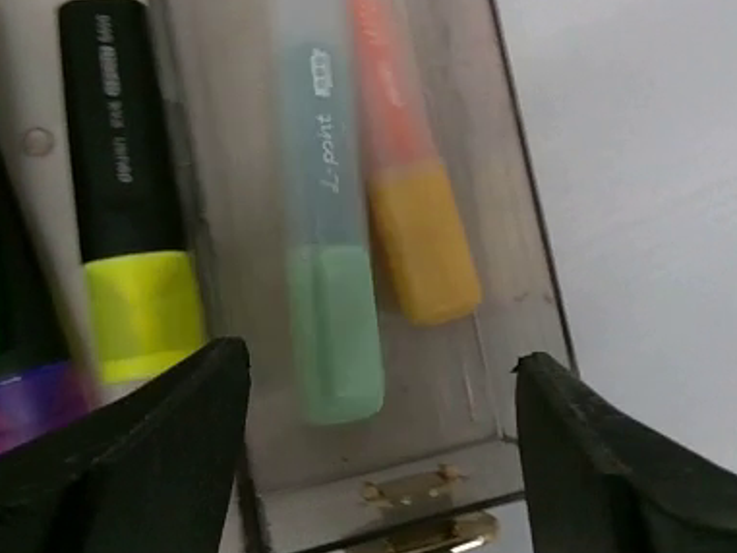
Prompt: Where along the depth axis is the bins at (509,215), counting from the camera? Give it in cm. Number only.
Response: 23.7

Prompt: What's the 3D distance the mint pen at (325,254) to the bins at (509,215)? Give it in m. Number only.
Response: 0.061

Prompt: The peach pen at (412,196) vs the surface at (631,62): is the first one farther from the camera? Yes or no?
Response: No.

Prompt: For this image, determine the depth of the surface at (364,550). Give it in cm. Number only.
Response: 17.7

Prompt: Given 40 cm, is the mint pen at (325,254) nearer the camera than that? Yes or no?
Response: Yes.

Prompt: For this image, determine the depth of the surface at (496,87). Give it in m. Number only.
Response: 0.242

